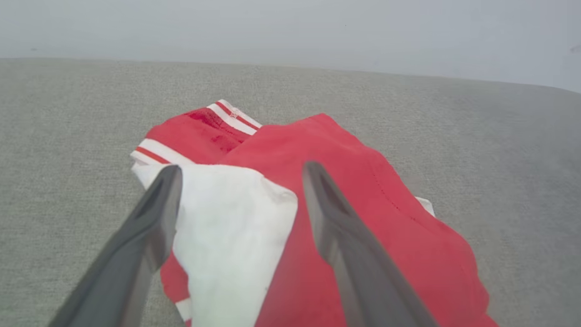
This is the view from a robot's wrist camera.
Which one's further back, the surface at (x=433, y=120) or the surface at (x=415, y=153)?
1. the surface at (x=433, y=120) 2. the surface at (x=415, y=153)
1. the surface at (x=433, y=120)
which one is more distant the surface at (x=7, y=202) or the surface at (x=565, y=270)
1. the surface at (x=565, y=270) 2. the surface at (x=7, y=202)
1. the surface at (x=565, y=270)
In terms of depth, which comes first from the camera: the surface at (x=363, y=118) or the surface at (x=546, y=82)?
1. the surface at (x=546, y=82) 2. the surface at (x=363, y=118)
2. the surface at (x=363, y=118)
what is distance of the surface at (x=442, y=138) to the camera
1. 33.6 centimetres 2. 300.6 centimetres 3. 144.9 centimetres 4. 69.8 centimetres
1. 33.6 centimetres
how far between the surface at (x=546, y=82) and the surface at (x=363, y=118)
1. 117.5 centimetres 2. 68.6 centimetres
2. 68.6 centimetres
